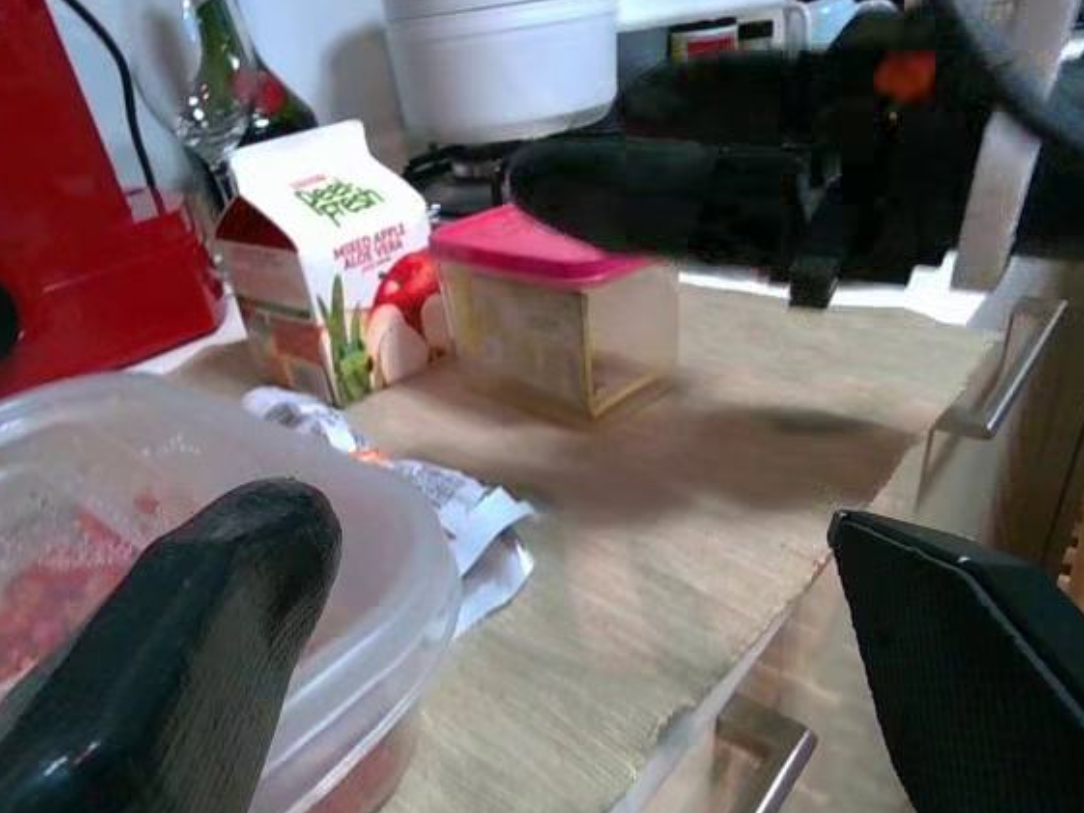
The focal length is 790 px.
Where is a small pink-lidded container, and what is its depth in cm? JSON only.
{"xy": [565, 325], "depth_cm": 27.4}
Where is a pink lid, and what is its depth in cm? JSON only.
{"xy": [499, 240], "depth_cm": 28.9}
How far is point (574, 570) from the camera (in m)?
0.224
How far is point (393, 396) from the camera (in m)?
0.340
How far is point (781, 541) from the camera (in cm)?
22.7
